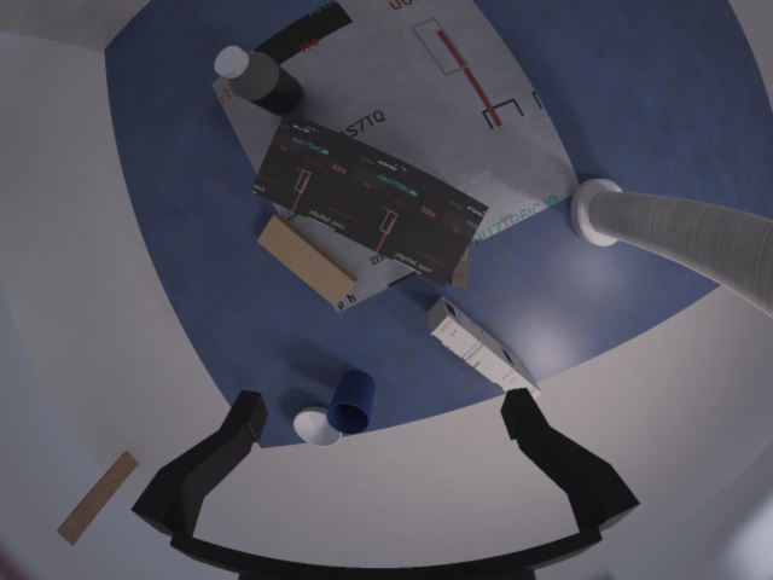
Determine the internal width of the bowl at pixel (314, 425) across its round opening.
8 centimetres
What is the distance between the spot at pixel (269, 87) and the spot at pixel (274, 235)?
18 centimetres
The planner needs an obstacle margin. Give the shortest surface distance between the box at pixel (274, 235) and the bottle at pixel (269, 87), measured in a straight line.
13 centimetres
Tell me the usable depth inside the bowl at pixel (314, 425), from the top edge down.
3 centimetres
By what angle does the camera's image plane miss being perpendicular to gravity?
18°
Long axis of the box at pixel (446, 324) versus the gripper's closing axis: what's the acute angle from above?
39°
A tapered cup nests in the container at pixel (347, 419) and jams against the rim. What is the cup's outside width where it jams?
5 centimetres
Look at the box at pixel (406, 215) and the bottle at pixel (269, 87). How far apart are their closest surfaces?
5 centimetres
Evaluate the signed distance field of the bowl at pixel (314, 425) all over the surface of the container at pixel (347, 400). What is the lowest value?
3 centimetres
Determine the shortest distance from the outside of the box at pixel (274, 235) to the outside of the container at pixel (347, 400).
11 centimetres
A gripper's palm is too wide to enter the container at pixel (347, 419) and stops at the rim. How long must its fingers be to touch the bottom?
7 centimetres
